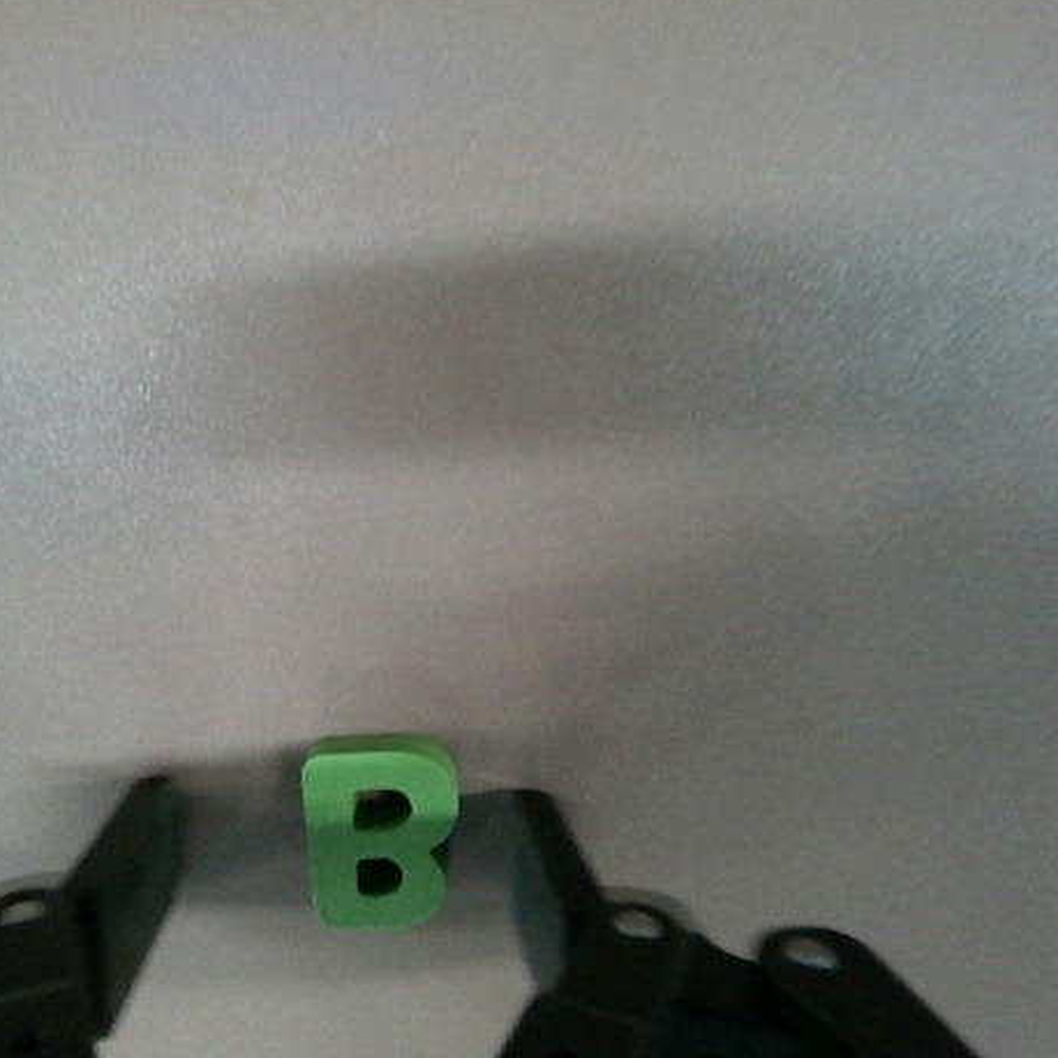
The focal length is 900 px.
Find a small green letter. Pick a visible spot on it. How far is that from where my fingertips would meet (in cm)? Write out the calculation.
Where the fingertips would meet: pixel (343, 851), depth ≈ 16.4 cm
Small green letter: pixel (380, 793), depth ≈ 14.9 cm
Forward = object depth − fingertip depth = 14.9 − 16.4 = -1.5 cm
Right of the fingertips ≈ 0.7 cm
Down from the fingertips ≈ -1.6 cm
Distance = √(forward² + right² + down²) = √((-1.5)² + 0.7² + (-1.6)²) = 2.3 cm
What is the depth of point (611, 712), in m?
0.147
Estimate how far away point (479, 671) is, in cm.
14.7
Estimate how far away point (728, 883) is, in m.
0.151
